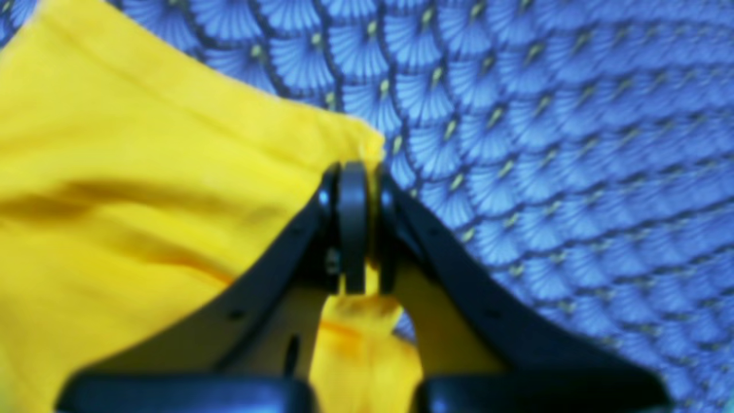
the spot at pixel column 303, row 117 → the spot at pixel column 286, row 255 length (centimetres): 9.7
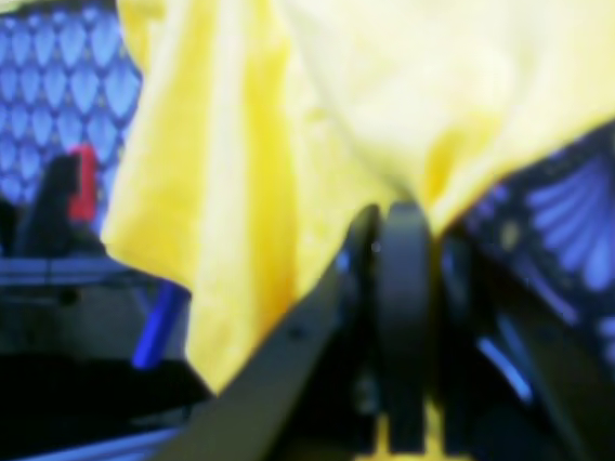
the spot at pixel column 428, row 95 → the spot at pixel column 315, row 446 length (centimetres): 7.1
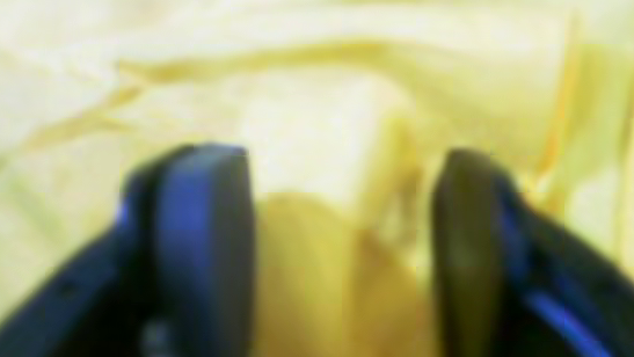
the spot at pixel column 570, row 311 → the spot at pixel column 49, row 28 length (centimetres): 14.6
